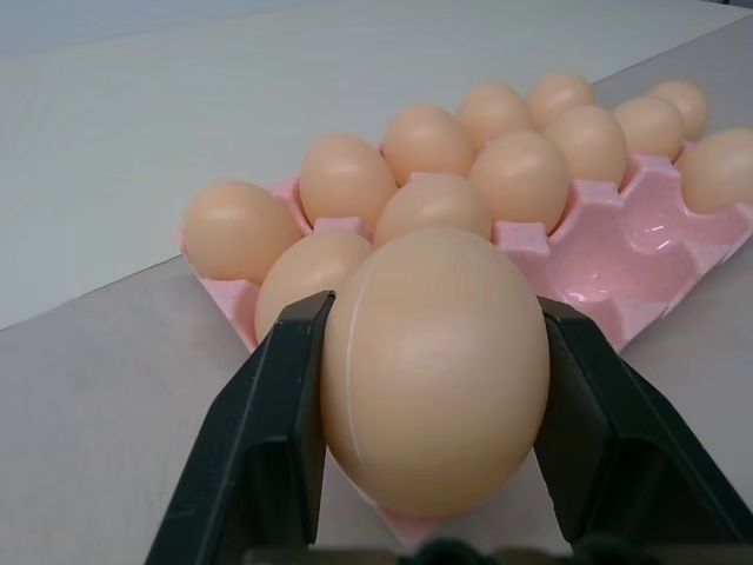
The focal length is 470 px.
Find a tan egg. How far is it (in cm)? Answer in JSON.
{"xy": [239, 228], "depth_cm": 16.8}
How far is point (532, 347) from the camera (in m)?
0.074
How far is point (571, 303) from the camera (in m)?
0.174
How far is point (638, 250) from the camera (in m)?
0.183
